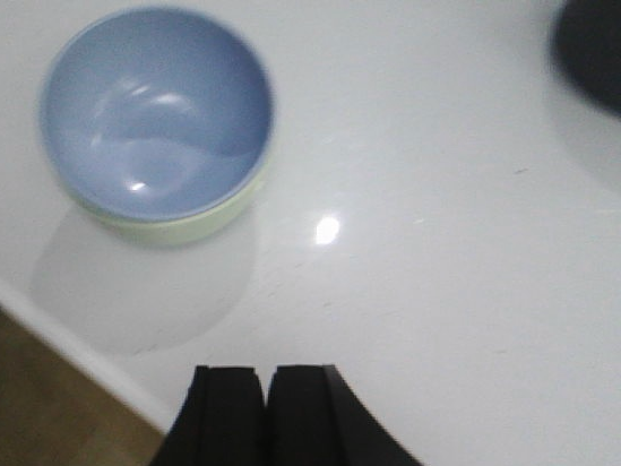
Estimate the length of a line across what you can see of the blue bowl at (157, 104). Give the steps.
True size ≈ 13.0 cm
Edges: (43, 97), (268, 139)
Size in the image = √((268 − 43)² + (139 − 97)²) = 229 px
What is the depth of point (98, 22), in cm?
32.9
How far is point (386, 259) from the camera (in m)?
0.357
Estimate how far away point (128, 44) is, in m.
0.346
